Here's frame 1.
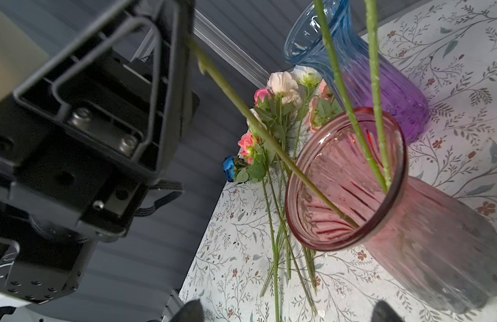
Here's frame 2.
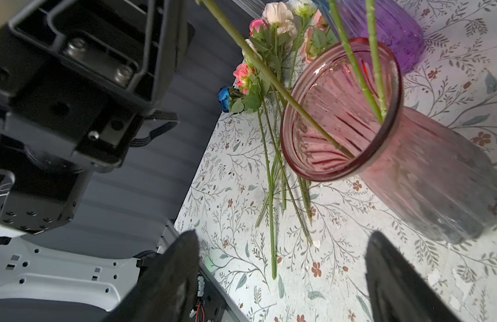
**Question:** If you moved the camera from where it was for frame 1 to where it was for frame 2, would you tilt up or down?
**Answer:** Down

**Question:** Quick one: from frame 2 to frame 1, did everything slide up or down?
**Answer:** Down

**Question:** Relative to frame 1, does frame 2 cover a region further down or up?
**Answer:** Down

